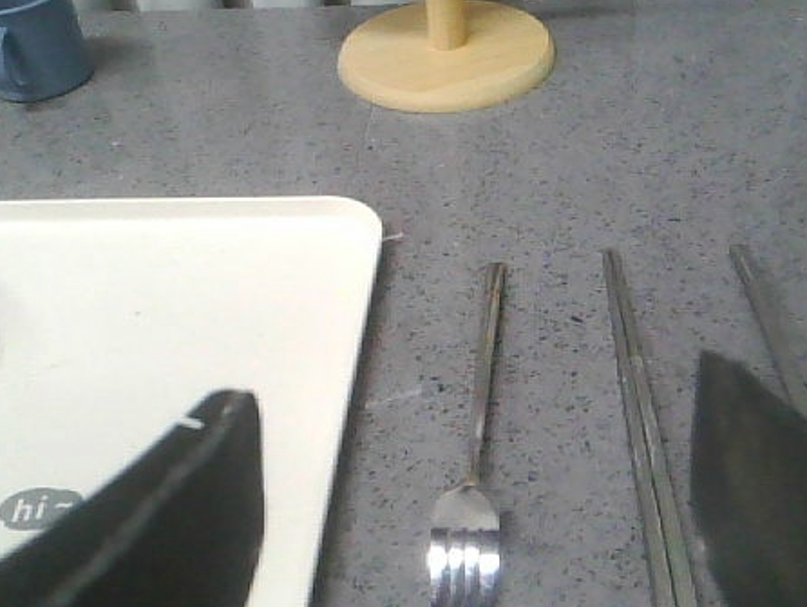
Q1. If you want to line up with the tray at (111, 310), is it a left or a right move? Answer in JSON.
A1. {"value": "left"}

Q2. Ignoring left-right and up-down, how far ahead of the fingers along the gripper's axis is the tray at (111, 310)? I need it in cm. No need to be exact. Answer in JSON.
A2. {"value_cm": 28}

